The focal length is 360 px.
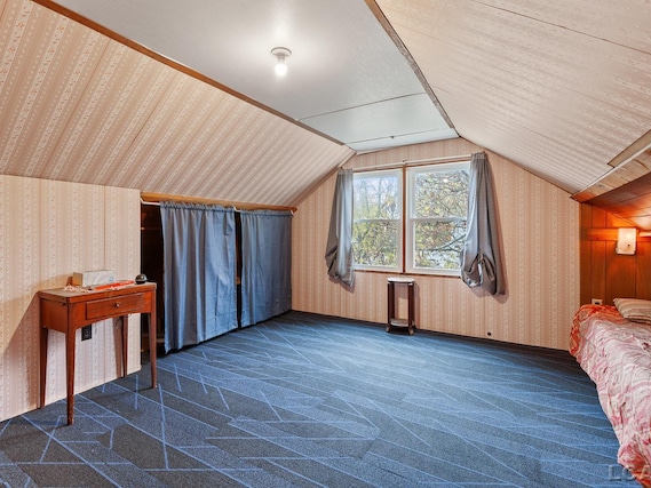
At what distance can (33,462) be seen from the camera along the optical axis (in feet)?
6.27

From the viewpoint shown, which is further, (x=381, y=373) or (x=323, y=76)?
(x=381, y=373)

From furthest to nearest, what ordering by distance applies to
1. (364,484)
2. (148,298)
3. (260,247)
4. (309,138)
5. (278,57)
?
1. (260,247)
2. (309,138)
3. (148,298)
4. (278,57)
5. (364,484)

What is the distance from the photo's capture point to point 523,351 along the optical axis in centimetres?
387

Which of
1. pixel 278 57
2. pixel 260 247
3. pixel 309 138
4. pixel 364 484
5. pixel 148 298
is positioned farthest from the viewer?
pixel 260 247

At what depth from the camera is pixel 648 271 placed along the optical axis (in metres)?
3.47

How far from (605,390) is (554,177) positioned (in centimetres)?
196

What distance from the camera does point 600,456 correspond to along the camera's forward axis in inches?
82.3

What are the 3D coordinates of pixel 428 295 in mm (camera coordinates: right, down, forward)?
(1297, 653, 4586)

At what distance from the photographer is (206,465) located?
1925mm

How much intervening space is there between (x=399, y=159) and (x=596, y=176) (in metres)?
2.36

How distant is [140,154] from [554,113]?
2.84m

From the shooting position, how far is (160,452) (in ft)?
6.67

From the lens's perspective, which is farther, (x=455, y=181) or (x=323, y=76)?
(x=455, y=181)

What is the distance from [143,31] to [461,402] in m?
3.17

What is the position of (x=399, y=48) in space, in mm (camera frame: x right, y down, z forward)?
(423, -1123, 2068)

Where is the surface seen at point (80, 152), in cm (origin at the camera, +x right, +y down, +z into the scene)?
(-174, -65, 247)

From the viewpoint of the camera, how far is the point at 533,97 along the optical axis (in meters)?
1.86

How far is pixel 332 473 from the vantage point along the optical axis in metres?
1.90

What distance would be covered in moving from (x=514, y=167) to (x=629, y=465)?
3012 mm

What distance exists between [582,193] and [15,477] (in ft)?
14.8

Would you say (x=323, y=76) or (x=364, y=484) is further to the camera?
(x=323, y=76)

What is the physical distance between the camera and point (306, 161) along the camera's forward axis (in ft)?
14.5
